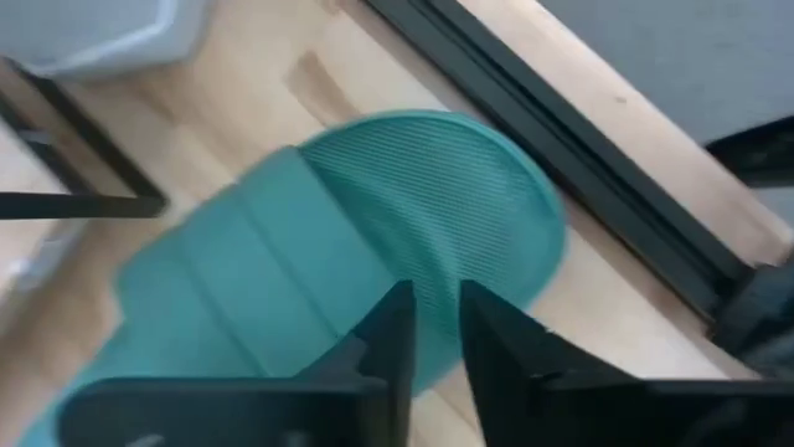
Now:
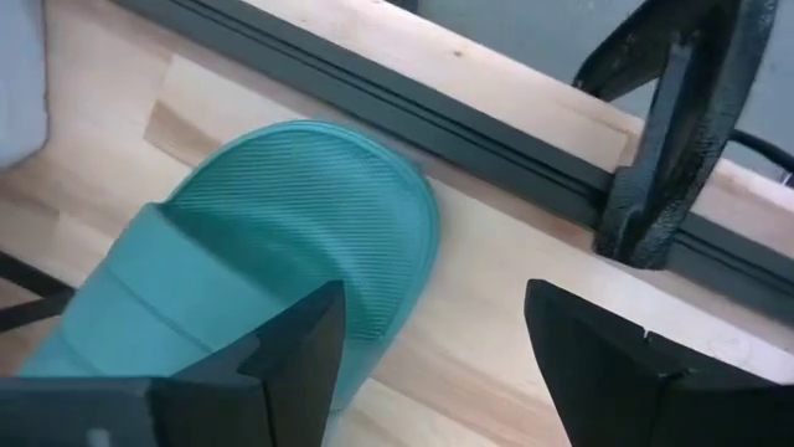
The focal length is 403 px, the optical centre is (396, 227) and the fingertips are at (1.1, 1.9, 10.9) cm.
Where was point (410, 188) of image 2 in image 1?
[549, 215]
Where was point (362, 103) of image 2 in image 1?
[519, 117]
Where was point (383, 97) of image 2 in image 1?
[541, 118]
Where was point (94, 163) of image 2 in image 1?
[229, 87]
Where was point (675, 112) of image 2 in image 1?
out of view
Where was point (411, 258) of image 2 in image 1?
[517, 281]
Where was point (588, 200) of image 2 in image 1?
[710, 283]
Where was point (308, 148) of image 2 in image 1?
[456, 143]
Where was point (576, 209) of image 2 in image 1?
[694, 287]
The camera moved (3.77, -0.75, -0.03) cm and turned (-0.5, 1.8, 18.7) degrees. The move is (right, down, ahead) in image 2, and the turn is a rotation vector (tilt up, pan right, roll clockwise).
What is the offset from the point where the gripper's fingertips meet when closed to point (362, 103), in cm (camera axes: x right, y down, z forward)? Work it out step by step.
Match in image 1: (519, 117)
Lens distortion: small
With the camera's turn undone = (519, 117) rotated by (0.5, -1.8, -18.7) degrees = (464, 83)
Shift in x = 464 - 362 = 102 px
Pixels from centre = 464 - 396 = 68 px
Depth = (focal length * move right - pixels from centre * move ahead) / shift = (403 * 3.77 - 68 * (-0.03)) / 102 = (1519.31 - (-2.04)) / 102 = 1521.35 / 102 = 14.9 cm
Right of the camera = (x - centre x) * depth / focal length = (362 - 396) * 14.9 / 403 = -1.3 cm
Down from the camera = (y - centre y) * depth / focal length = (103 - 227) * 14.9 / 403 = -4.6 cm
Offset = (right, down, depth) - fingertips = (-1.3, -4.6, 14.9) - (1.1, 1.9, 10.9) = (-2.4, -6.5, 4.0) cm
Between the fingers? no
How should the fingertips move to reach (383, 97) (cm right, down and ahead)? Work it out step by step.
Match in image 1: (541, 118)
Lens distortion: small
With the camera's turn undone = (541, 118) rotated by (0.5, -1.8, -18.7) degrees = (485, 77)
Shift in x = 485 - 383 = 102 px
Pixels from centre = 485 - 396 = 89 px
Depth = (focal length * move right - pixels from centre * move ahead) / shift = (403 * 3.77 - 89 * (-0.03)) / 102 = (1519.31 - (-2.67)) / 102 = 1521.98 / 102 = 14.9 cm
Right of the camera = (x - centre x) * depth / focal length = (383 - 396) * 14.9 / 403 = -0.5 cm
Down from the camera = (y - centre y) * depth / focal length = (97 - 227) * 14.9 / 403 = -4.8 cm
Offset = (right, down, depth) - fingertips = (-0.5, -4.8, 14.9) - (1.1, 1.9, 10.9) = (-1.6, -6.7, 4.0) cm
Between the fingers? no
